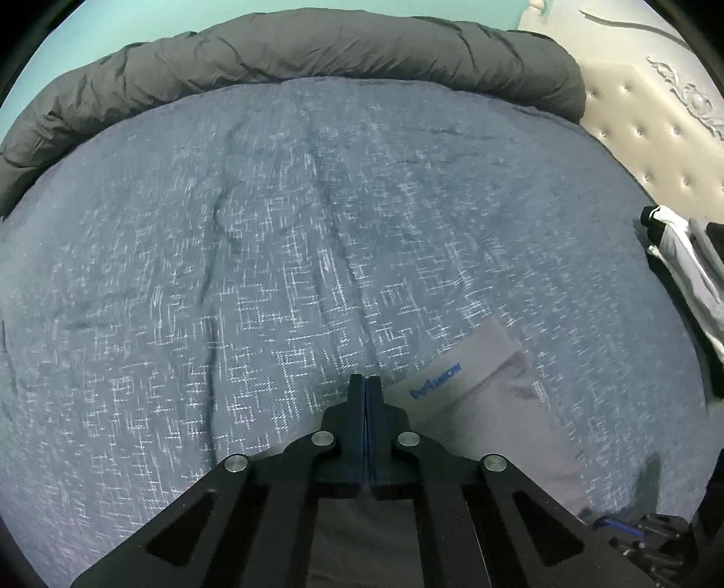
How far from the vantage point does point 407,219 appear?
0.24 metres

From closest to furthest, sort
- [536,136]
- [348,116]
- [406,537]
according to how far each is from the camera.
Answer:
[406,537], [348,116], [536,136]

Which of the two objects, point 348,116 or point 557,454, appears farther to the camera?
point 348,116

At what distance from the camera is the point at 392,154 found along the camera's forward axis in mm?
294

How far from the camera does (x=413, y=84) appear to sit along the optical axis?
0.45m

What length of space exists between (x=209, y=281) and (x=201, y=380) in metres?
0.07

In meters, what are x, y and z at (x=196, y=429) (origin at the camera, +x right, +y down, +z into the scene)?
(-0.100, 0.072, 0.134)

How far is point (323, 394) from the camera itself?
0.518ft

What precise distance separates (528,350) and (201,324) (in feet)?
0.80

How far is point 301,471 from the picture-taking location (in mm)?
62

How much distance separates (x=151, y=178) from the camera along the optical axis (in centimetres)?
23.6

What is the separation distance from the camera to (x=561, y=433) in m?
0.16

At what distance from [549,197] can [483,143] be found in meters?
0.14

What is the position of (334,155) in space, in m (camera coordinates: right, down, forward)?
(-0.033, -0.173, 0.281)

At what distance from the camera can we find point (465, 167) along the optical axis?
0.30 meters

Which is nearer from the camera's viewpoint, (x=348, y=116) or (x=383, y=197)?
(x=383, y=197)

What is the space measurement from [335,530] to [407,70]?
72.8 centimetres

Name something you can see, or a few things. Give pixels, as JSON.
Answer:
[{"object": "rolled dark grey duvet", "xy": [289, 49]}, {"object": "cream tufted headboard", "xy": [655, 126]}]
